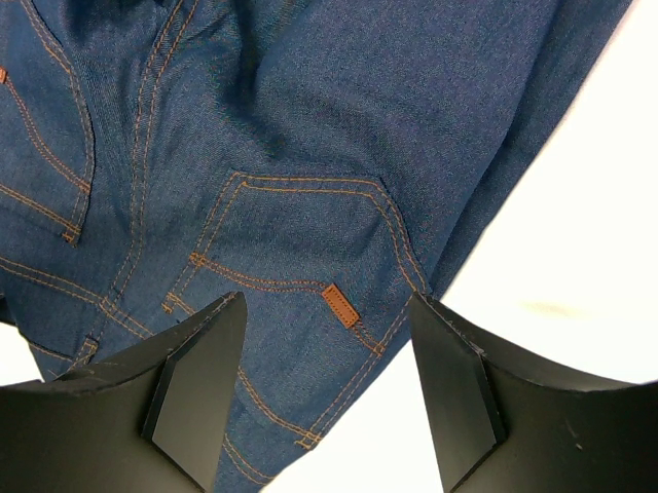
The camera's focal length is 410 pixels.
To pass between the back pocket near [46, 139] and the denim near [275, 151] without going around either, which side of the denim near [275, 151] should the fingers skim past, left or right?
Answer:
left
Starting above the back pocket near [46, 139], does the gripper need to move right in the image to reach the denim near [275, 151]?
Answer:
yes
